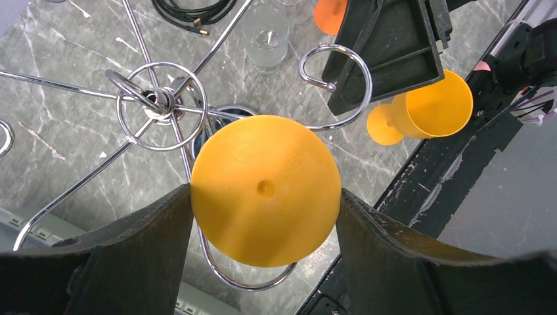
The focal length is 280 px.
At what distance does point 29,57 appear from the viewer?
1.619 feet

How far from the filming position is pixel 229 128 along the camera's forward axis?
13.8 cm

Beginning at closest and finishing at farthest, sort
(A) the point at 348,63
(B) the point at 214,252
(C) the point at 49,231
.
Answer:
(A) the point at 348,63, (C) the point at 49,231, (B) the point at 214,252

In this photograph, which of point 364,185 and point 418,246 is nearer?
point 418,246

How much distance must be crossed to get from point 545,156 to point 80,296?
697mm

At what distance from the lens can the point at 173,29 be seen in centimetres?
50.3

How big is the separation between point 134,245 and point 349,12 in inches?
10.86

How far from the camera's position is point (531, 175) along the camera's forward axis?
0.509 m

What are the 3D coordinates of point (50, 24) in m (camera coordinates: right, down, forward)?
(-0.402, -0.239, 0.497)

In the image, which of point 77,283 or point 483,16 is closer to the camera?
point 77,283

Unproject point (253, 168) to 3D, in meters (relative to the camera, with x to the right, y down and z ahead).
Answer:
(-0.011, 0.005, 0.137)

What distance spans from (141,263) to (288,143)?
7.7 centimetres

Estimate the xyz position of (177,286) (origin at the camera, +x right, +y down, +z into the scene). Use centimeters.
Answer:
(-4.4, 5.6, 12.4)

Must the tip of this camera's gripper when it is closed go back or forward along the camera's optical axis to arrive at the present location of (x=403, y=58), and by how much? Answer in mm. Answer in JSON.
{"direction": "forward", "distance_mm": 45}

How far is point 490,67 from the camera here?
503 millimetres

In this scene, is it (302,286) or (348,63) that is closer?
(348,63)

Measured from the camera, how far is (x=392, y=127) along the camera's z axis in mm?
503

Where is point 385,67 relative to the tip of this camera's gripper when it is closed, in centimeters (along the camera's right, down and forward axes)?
(8.4, -8.4, 5.5)

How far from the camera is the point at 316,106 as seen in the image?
0.505 metres

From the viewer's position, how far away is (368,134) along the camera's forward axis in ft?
1.661

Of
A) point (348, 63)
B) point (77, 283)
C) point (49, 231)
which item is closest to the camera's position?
point (77, 283)

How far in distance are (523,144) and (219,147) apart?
1.988 feet

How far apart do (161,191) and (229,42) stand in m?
0.291

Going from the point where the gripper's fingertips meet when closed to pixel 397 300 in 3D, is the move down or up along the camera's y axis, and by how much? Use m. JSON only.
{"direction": "down", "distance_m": 0.020}

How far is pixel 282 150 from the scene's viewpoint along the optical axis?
0.134 metres

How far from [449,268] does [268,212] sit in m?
0.093

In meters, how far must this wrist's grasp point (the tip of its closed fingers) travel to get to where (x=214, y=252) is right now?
0.383
